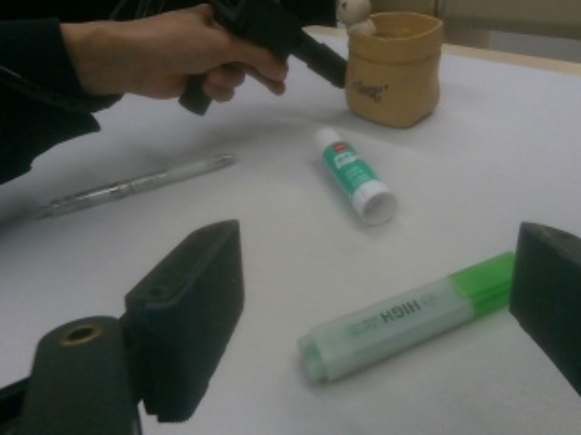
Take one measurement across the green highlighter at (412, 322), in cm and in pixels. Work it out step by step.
Actual size ≈ 2.3 cm
Opposite edges: (401, 294), (420, 341)
Size in the image = √((420 - 401)² + (341 - 294)²) = 51 px
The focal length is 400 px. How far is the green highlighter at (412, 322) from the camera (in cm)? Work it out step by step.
Distance = focal length · actual size / size in the image = 400 · 2.3 / 51 = 18.0 cm
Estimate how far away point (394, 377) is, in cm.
17.5
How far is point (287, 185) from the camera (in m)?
0.297
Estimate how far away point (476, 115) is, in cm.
35.7
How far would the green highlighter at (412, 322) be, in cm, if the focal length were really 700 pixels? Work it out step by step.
Distance = focal length · actual size / size in the image = 700 · 2.3 / 51 = 31.6 cm
